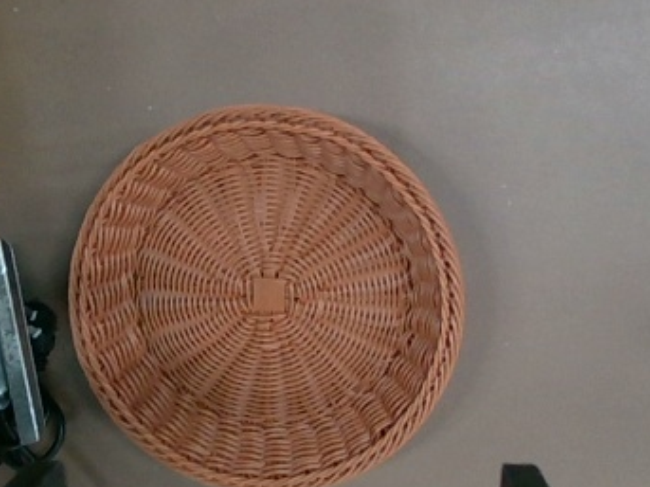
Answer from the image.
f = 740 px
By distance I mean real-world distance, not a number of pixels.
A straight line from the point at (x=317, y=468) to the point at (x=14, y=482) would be 0.451 metres long.
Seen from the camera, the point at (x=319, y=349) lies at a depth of 0.584 metres.
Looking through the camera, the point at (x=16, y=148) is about 0.590 metres away.
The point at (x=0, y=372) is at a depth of 0.571 metres.
